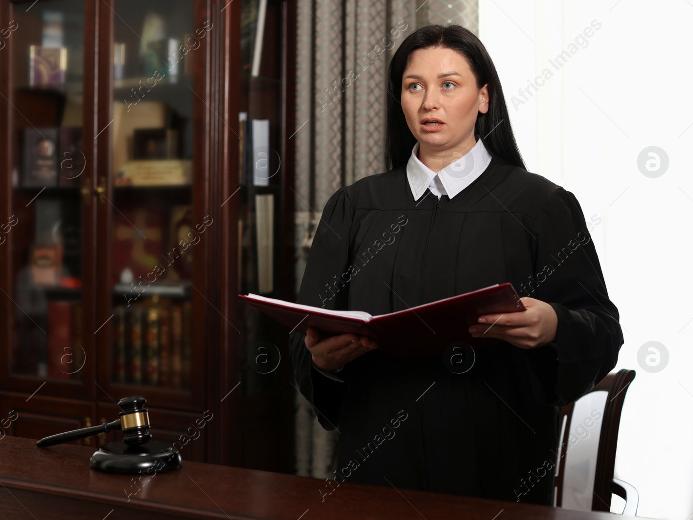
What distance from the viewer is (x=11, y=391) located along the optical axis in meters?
2.71

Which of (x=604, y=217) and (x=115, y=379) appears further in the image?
(x=115, y=379)

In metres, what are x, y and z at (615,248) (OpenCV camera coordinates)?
(0.80, -0.03, 2.09)

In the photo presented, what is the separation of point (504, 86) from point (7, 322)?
6.64 ft

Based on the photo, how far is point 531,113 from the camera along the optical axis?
7.21ft

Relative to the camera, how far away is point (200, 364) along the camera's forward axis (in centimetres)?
235

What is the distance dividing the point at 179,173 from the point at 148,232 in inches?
10.0

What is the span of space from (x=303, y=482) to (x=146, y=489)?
23cm

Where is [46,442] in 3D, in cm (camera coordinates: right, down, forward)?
(-53, 32, 125)

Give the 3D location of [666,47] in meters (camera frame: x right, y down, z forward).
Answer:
(0.91, -0.61, 1.99)

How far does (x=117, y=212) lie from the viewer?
2.49m

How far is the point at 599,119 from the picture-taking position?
2.09m

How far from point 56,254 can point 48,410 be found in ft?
1.89

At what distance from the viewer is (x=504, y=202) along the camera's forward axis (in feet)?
4.43

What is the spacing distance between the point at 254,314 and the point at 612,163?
1.25 metres

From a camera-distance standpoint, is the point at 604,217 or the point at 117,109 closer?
the point at 604,217

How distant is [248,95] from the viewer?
7.81 ft

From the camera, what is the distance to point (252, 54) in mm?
2390

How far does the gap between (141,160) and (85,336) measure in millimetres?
659

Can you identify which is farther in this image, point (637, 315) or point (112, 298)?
point (112, 298)

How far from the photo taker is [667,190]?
6.56 feet
